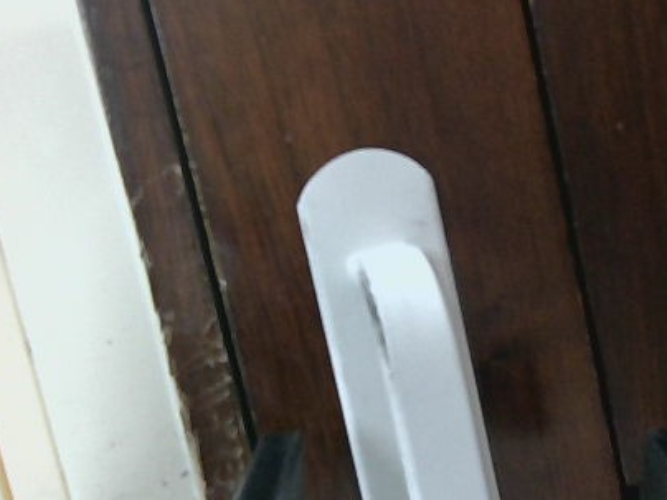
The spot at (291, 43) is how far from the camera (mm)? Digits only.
167
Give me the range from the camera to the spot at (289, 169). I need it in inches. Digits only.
6.6
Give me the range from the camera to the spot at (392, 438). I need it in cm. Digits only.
16.0
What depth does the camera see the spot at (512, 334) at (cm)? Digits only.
17.2
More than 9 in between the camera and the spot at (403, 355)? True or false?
false
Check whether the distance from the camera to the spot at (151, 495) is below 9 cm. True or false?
false
